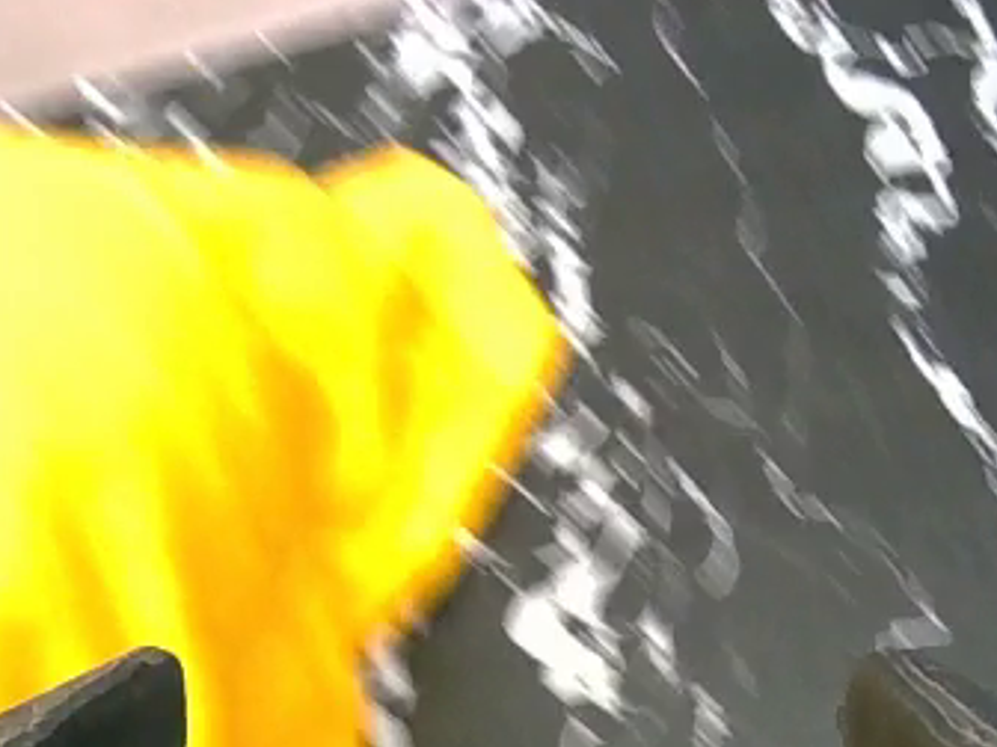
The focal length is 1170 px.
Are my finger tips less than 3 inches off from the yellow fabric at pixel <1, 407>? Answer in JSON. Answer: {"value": false}
